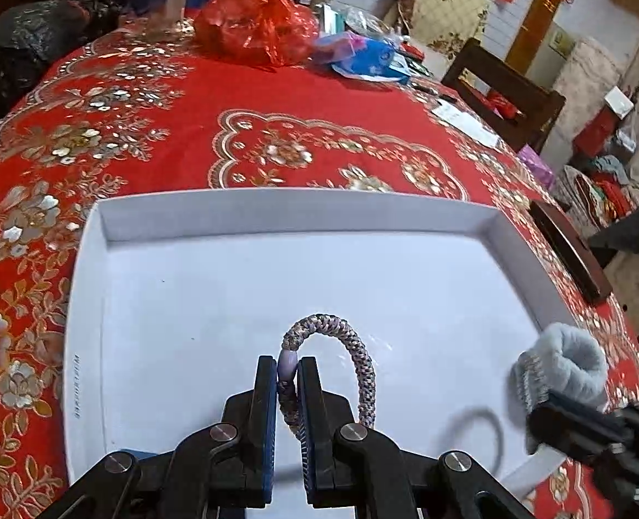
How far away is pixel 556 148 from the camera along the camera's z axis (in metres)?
2.714

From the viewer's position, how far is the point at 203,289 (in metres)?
0.180

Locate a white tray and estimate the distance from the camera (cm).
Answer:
[288, 203], 21.5 cm

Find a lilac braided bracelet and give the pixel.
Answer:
(357,352)

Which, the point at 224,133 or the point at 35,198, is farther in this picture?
the point at 224,133

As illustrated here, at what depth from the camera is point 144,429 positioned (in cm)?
12.3

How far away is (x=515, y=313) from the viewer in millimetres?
252

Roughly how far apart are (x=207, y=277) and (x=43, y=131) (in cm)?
26.0

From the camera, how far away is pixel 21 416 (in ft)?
0.332

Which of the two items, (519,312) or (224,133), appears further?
(224,133)

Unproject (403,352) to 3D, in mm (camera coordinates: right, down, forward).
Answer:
(51, 54, 192)

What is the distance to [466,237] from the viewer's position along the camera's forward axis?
297 mm

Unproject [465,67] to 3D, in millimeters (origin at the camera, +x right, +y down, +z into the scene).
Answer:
(446, -576, 829)

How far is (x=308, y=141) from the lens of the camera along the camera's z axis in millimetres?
328

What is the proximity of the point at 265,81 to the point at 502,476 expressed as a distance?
49.8 cm

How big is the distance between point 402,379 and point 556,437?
94 millimetres

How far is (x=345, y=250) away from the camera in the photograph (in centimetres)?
23.3

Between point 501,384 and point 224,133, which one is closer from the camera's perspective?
point 501,384

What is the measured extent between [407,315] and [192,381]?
5.39 inches
